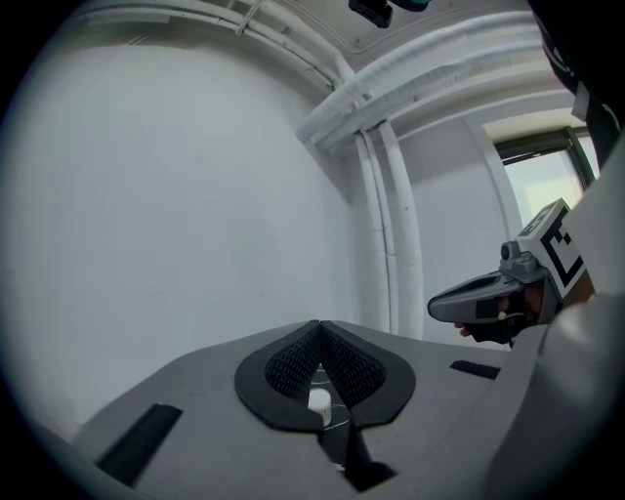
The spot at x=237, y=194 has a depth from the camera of 60.5 centimetres.
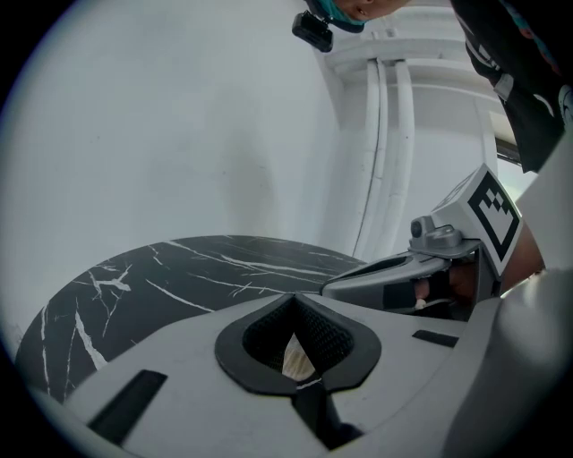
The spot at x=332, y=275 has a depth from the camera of 32.6 centimetres.
